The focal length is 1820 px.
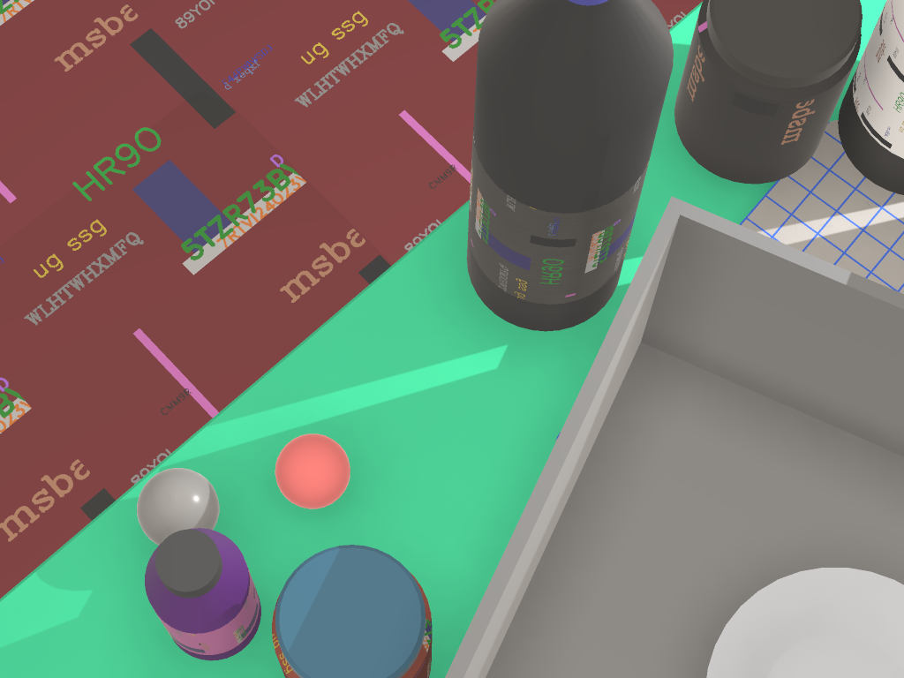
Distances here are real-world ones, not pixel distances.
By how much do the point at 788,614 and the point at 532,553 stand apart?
0.156 m

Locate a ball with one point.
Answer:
(312, 470)

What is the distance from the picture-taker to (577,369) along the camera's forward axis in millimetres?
1007

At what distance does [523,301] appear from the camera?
3.217ft

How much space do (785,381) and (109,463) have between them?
102.0 centimetres

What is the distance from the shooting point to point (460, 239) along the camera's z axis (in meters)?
1.035

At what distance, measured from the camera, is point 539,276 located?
0.944 metres

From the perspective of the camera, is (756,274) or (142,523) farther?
(142,523)

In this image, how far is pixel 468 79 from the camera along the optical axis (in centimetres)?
200.4

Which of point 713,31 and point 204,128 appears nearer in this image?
point 713,31

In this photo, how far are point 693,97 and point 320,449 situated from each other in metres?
0.283

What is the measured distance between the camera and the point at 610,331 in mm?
833

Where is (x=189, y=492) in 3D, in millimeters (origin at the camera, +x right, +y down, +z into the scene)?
(-135, 79, 936)

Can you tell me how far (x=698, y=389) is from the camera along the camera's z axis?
100.1 cm

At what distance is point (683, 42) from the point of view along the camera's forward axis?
1083 millimetres

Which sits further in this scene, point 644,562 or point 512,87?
point 644,562

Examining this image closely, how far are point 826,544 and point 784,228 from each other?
18.6 cm

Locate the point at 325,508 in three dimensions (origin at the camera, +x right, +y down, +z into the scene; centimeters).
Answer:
(-6.8, 9.1, 97.7)
